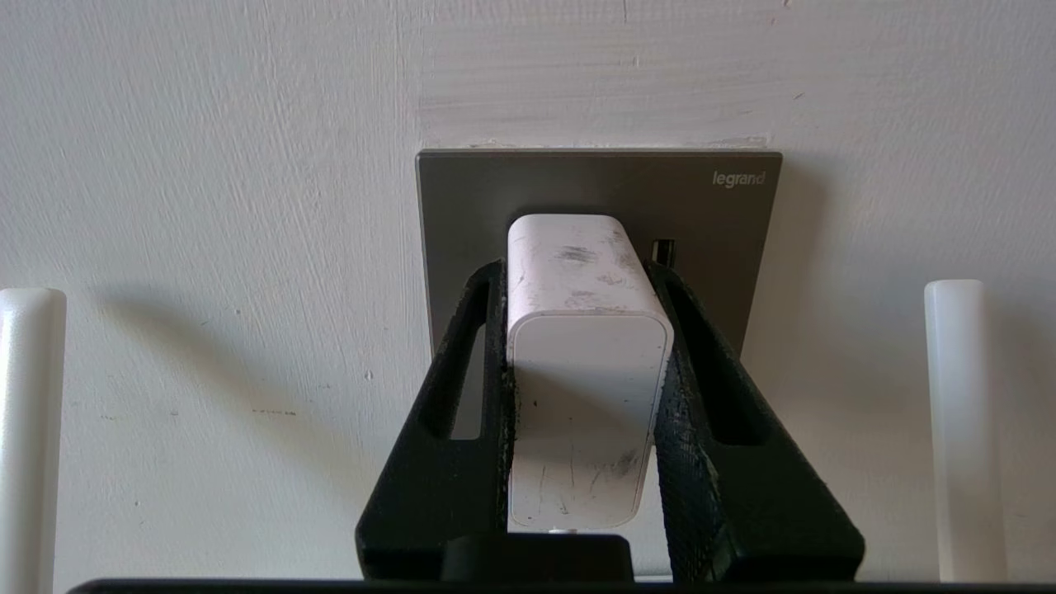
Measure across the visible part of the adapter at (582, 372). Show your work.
Physical size ≈ 2.7 cm
Endpoints: (514, 372), (664, 372)
Size in pixels = 664 - 514 = 150 px
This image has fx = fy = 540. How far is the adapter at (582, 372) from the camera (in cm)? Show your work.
Depth = focal length * physical size / size in pixels = 540 * 2.7 / 150 = 9.7 cm
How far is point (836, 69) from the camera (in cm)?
13.6
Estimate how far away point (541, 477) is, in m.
0.109
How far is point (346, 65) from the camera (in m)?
0.130
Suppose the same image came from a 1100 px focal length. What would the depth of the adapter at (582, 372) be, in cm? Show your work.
Depth = focal length * physical size / size in pixels = 1100 * 2.7 / 150 = 19.8 cm
